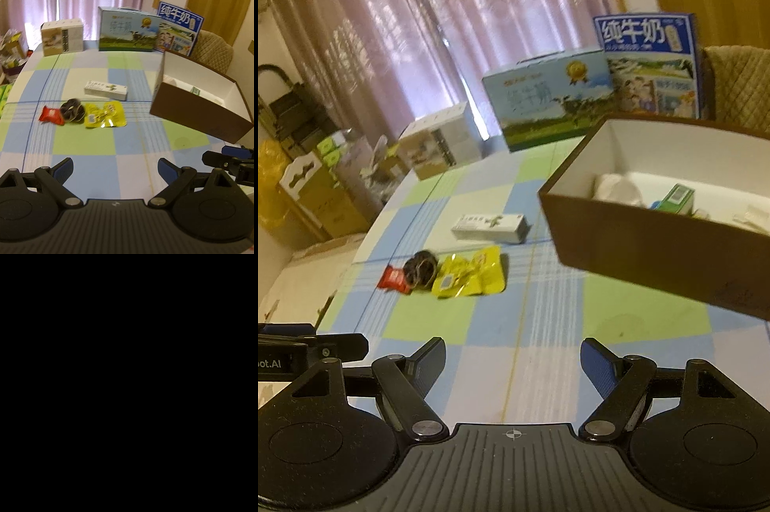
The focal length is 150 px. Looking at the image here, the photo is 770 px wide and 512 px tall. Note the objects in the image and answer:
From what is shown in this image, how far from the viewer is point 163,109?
398 mm

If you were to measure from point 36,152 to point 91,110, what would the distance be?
18.3 centimetres

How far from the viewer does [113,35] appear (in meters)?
0.55

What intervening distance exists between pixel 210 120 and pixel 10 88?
0.94 meters

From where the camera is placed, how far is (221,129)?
389 mm

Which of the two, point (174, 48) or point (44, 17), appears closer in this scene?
point (174, 48)

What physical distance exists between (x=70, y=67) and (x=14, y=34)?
0.89 metres

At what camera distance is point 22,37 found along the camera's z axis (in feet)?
2.46

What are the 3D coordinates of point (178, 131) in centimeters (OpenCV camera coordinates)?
(15.0, 1.3, 40.9)

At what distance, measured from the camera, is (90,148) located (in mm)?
330

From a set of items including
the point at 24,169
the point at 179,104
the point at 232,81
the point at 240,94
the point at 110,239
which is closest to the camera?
the point at 110,239

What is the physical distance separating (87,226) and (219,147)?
1.564 feet

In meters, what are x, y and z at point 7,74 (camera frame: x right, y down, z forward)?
(-0.931, -0.419, 0.802)

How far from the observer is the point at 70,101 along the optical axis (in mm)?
353

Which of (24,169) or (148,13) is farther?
(148,13)

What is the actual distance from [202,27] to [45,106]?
927 mm

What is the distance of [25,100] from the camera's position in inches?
14.56

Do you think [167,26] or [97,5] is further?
[97,5]

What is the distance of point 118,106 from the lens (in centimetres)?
39.5

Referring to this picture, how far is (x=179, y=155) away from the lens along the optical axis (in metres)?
0.36

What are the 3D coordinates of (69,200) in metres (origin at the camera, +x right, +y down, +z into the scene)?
(-0.026, 0.035, 0.059)

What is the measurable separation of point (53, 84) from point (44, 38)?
0.784 ft

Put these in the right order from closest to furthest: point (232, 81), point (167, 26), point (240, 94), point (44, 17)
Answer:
point (240, 94) < point (232, 81) < point (167, 26) < point (44, 17)
